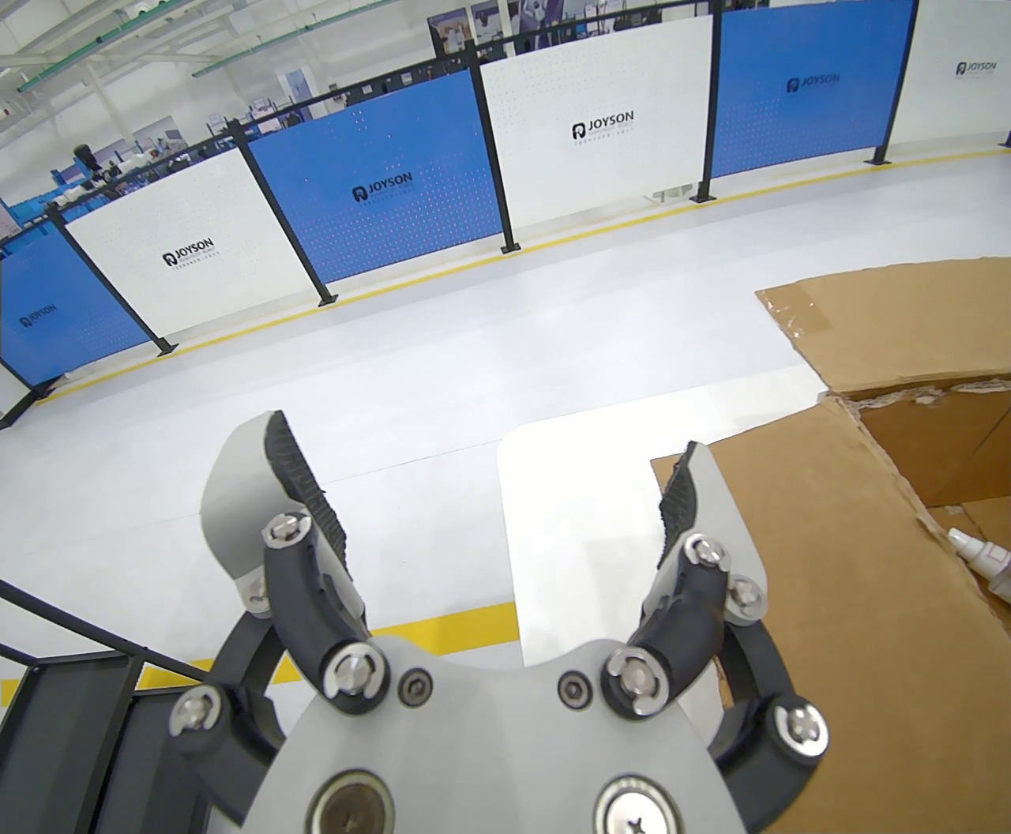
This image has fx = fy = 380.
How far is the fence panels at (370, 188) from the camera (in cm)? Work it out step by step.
True size ~ 140.0 cm
Opposite edges: (288, 221), (486, 144)
Size in pixels = sqrt((486 - 288)**2 + (221 - 144)**2) = 212 px
Depth = focal length * true size / size in pixels = 380 * 140.0 / 212 = 250.9 cm
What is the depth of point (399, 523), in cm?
134.7
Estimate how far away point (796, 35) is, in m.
2.003
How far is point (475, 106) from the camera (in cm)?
218.0
